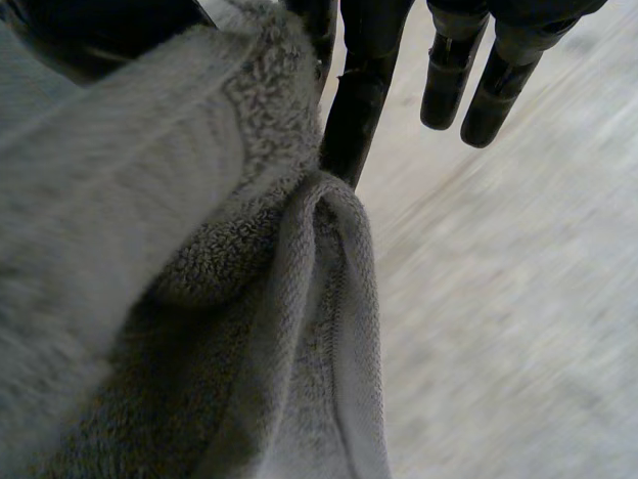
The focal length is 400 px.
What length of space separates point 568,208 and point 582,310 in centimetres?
14.7

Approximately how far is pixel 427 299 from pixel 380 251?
0.322 ft

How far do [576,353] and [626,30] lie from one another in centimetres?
56.5

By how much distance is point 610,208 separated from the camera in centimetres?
54.7

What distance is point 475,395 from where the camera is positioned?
1.587ft

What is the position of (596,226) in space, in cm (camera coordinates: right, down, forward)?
(37.6, -1.7, 54.1)

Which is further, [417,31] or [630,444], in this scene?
[417,31]

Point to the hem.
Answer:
(348, 333)

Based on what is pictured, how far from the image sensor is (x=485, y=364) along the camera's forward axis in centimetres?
49.7

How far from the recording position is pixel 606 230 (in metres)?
0.535

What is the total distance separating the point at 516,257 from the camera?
547 millimetres

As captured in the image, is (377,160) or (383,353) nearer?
(383,353)

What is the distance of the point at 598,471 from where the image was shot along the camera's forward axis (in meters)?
0.428

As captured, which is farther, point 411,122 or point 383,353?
point 411,122

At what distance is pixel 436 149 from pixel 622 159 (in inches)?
10.25

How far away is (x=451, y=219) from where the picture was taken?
59.4 cm

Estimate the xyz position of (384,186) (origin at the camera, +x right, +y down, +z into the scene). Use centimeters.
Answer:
(10.5, -8.4, 64.5)

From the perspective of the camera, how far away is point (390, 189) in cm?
64.0
